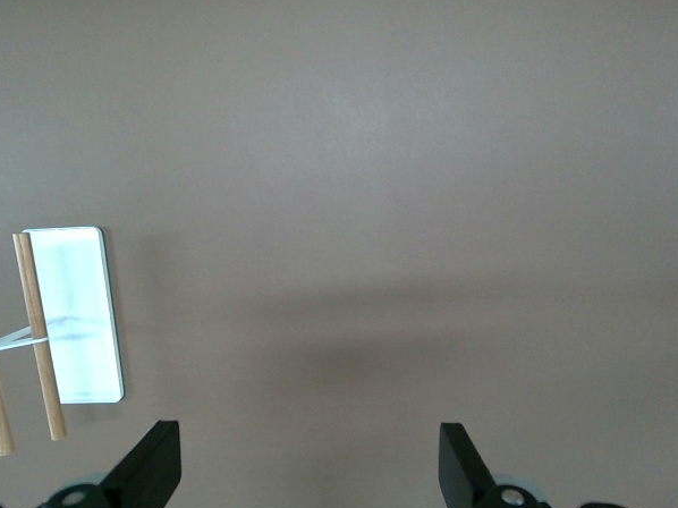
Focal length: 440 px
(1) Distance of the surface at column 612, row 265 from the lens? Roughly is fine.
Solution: about 53 cm
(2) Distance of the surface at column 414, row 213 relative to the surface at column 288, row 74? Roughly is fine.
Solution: about 22 cm
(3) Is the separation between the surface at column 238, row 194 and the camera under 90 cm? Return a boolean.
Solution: true
